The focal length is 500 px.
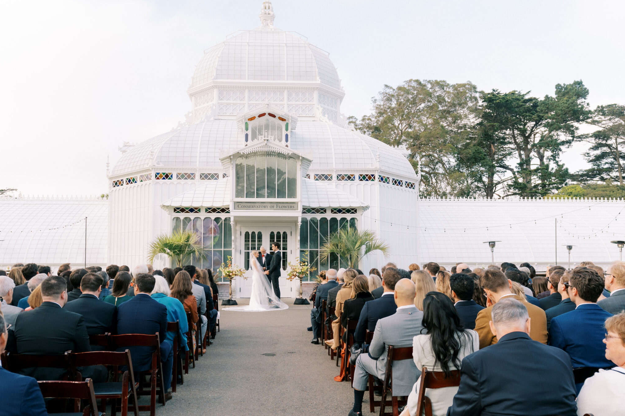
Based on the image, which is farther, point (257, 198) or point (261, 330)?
point (257, 198)

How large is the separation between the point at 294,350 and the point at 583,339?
5.96m

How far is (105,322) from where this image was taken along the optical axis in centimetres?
563

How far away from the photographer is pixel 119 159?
22.7 meters

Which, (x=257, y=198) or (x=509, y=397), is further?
(x=257, y=198)

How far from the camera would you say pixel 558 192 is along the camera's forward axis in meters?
39.0

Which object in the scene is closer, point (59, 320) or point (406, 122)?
point (59, 320)

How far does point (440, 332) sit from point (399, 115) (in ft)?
115

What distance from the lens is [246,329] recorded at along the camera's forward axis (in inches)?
456

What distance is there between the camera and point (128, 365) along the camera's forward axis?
466 centimetres

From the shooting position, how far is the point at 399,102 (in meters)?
37.8

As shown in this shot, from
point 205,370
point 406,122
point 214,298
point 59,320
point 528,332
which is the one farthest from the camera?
point 406,122

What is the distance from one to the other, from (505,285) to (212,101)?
75.6 feet

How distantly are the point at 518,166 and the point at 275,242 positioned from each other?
29.6 m

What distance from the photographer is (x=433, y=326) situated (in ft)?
13.2

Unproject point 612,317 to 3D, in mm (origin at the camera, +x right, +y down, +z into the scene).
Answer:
(1837, 672, 3101)

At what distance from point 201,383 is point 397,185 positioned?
675 inches

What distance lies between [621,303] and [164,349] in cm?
506

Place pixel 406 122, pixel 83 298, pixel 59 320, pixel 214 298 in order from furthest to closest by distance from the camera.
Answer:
pixel 406 122
pixel 214 298
pixel 83 298
pixel 59 320

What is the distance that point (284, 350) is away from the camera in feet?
30.2

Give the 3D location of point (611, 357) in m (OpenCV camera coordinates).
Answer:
(1.80, 0.90, 3.04)

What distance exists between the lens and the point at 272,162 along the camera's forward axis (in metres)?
18.0

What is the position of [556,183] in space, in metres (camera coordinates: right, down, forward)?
(19.23, -1.97, 39.87)
